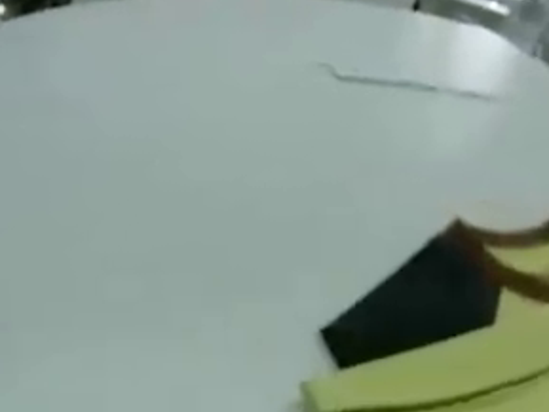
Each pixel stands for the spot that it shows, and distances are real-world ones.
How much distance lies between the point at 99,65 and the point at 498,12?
2.96m

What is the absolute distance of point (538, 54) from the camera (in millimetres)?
2057

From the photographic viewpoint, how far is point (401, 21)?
0.80 metres

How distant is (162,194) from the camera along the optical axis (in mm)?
241

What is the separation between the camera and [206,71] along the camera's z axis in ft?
1.35

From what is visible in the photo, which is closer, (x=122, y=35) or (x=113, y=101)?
(x=113, y=101)

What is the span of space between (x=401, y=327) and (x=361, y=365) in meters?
0.03

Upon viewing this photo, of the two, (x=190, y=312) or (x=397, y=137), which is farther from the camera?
(x=397, y=137)

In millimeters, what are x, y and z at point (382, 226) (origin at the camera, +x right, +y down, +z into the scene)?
(64, 12, 234)

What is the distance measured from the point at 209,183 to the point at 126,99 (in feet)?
0.53

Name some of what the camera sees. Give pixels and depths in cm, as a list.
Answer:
- thin pale strip [407, 80]: 45.8 cm
- white table [76, 242]: 20.6 cm
- brown collar [536, 245]: 23.2 cm
- dark sleeve [407, 302]: 18.2 cm

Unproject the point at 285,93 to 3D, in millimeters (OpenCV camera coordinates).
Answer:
(8, -107, 375)

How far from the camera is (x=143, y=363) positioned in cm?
15.3

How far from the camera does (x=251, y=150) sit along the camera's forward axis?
28.6 cm

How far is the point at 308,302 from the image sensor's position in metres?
0.18

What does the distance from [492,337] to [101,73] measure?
17.34 inches

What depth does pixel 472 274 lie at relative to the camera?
201mm

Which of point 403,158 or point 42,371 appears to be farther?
point 403,158
